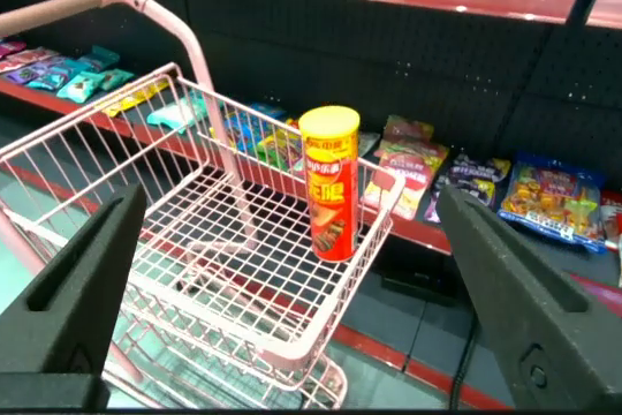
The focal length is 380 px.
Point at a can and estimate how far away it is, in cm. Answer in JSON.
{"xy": [332, 182], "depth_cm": 45.2}
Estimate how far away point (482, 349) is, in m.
0.965
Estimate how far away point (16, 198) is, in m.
1.641
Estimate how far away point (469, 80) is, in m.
0.807
